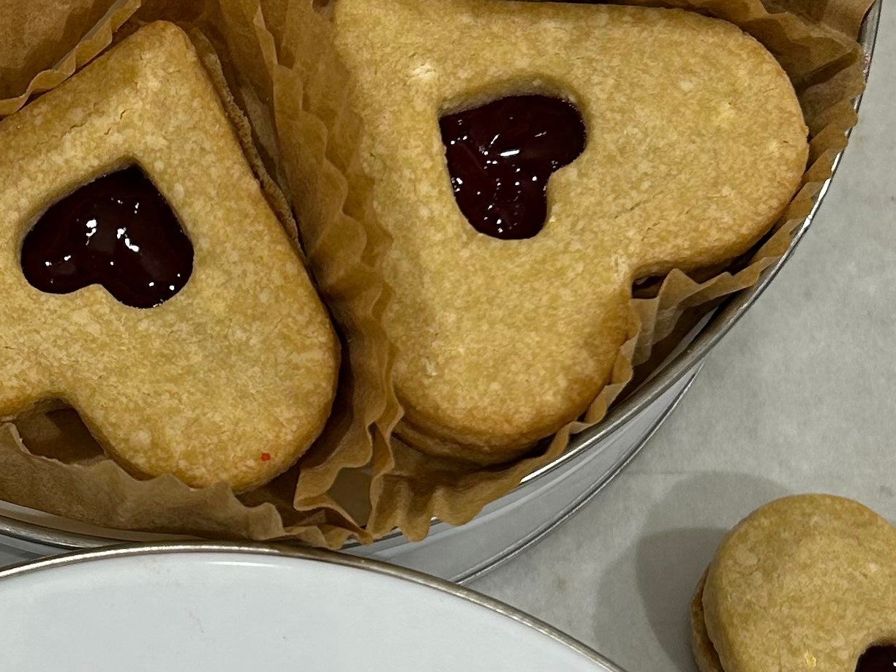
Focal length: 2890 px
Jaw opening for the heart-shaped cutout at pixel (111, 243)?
Just about 2.2 centimeters.
